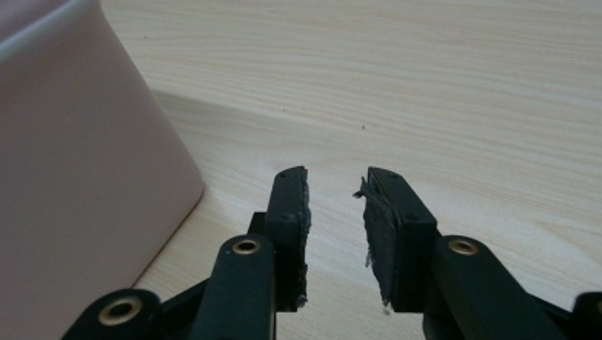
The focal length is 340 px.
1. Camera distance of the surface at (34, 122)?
Roughly 5.0 inches
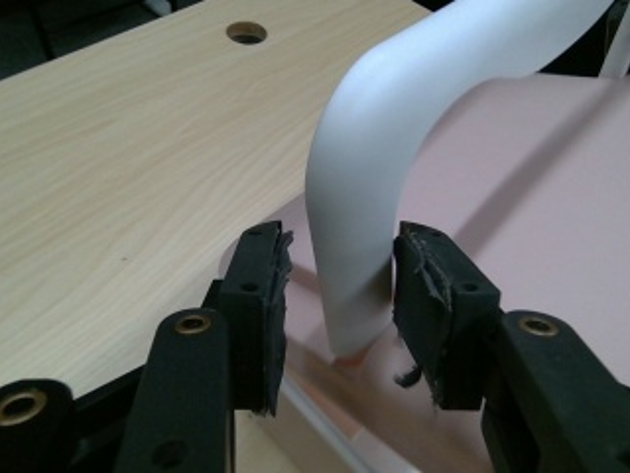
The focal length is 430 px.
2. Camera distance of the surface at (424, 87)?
Roughly 3.3 inches
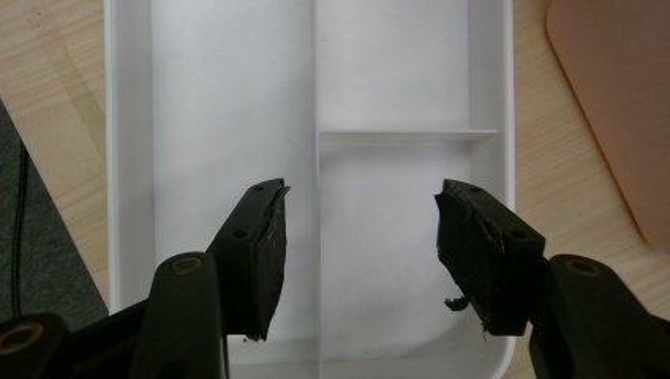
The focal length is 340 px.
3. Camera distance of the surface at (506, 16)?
Roughly 5.6 inches
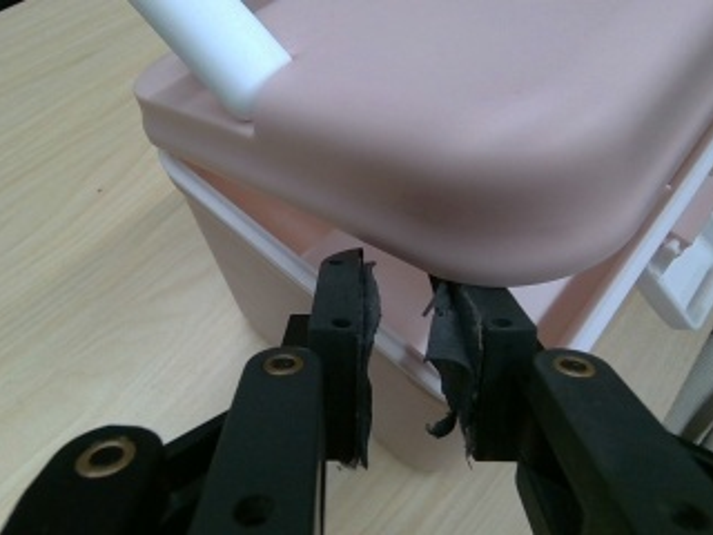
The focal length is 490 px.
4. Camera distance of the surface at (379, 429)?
Roughly 8.5 inches
